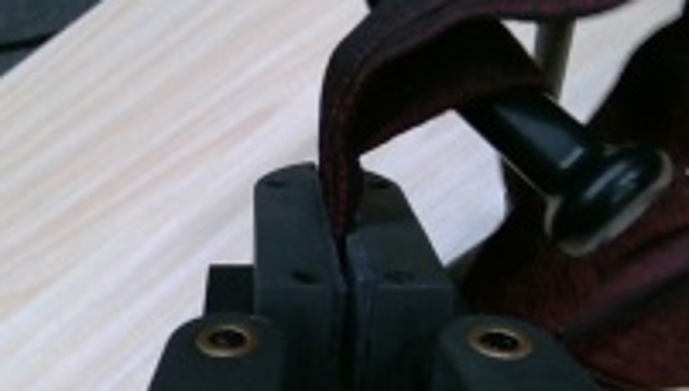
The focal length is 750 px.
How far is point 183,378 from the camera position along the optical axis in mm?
68

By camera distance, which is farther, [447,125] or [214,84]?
[214,84]

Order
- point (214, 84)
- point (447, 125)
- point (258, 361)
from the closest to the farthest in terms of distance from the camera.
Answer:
point (258, 361) → point (447, 125) → point (214, 84)

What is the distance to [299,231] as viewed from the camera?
9.7 centimetres

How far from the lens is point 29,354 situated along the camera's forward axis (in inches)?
11.25

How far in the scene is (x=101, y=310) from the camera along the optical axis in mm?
289

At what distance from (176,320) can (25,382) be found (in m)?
0.066

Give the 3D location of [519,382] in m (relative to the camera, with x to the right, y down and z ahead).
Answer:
(0.016, 0.018, 0.071)

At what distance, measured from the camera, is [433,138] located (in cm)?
29.5

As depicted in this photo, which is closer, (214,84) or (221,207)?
(221,207)

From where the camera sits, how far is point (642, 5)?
1.001ft

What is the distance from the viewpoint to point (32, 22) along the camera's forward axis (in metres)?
1.249

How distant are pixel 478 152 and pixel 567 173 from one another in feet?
0.738

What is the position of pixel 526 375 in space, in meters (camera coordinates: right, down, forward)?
(0.017, 0.017, 0.072)

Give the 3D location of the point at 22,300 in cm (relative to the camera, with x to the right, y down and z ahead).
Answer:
(-13.5, 4.4, 29.7)

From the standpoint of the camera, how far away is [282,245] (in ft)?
0.307

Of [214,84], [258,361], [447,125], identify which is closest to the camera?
[258,361]

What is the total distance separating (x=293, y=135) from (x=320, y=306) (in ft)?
0.746

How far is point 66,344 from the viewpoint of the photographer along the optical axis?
28.5 cm

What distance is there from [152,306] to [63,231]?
0.190ft

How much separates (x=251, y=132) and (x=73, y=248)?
0.090m

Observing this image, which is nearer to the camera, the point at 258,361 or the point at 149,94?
the point at 258,361

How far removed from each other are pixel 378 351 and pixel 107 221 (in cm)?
24.6
